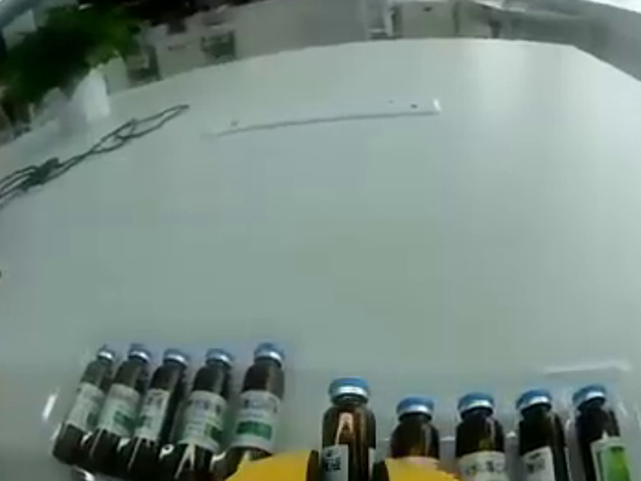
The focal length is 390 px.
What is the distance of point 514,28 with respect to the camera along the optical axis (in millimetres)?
1270

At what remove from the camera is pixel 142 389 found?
0.164m

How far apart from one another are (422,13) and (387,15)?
12.83 inches

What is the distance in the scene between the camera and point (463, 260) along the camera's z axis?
0.220m

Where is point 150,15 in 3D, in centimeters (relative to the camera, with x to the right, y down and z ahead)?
(-207.2, -267.4, 375.2)

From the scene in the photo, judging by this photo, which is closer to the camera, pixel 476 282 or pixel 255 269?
pixel 476 282

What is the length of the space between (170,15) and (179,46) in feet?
2.636

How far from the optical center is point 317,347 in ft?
0.619

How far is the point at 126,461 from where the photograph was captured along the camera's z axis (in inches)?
5.10

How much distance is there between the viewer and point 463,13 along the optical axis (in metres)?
2.031

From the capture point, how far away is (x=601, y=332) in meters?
0.157

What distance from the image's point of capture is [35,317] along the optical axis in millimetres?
250

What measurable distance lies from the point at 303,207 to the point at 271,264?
66mm

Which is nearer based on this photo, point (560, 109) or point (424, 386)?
point (424, 386)

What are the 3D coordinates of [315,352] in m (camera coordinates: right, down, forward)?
(-0.003, 0.055, 0.186)

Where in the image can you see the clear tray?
(61, 410)

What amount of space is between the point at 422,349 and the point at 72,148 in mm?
767

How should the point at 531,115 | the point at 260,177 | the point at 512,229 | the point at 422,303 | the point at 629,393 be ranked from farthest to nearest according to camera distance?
the point at 531,115 → the point at 260,177 → the point at 512,229 → the point at 422,303 → the point at 629,393
